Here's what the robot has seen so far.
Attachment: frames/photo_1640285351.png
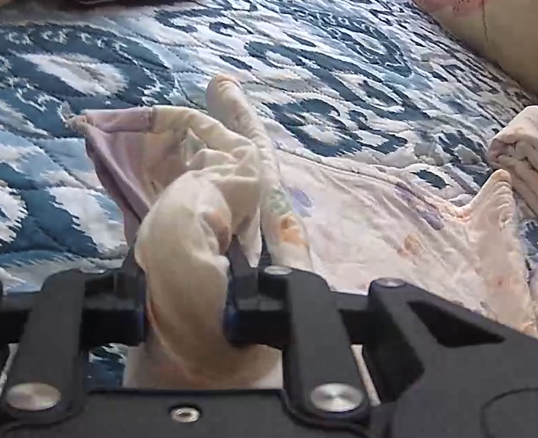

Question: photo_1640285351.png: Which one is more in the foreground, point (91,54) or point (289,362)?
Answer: point (289,362)

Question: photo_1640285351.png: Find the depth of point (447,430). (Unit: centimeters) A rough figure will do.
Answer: 6

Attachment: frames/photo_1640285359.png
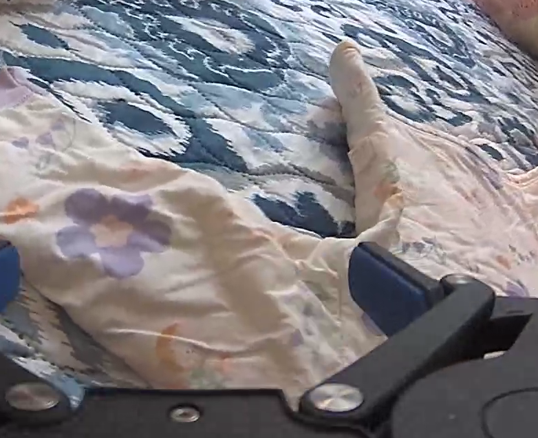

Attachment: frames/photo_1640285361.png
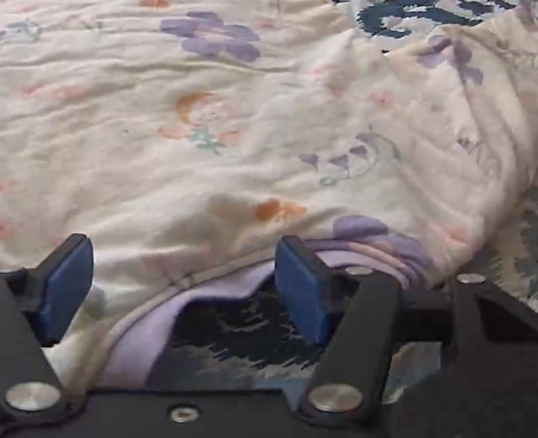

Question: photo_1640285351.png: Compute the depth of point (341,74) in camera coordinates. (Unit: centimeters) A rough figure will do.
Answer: 52

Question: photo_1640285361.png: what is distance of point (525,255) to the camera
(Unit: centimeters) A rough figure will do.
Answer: 24

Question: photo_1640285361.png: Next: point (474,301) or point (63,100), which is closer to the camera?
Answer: point (474,301)

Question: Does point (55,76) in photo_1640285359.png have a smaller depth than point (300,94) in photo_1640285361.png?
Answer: no

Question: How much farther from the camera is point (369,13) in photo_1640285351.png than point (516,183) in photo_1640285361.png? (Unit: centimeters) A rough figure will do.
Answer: 49

